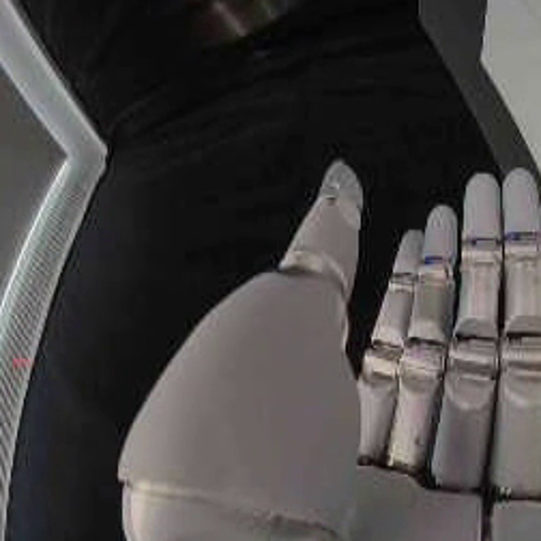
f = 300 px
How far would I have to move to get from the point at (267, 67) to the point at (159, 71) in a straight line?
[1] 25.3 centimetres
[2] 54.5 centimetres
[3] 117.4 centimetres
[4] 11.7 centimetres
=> 2
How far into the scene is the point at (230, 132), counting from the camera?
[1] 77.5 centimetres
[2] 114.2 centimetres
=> 2
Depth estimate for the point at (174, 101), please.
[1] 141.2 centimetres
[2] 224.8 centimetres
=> 1
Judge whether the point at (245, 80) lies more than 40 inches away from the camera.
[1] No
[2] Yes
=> 2
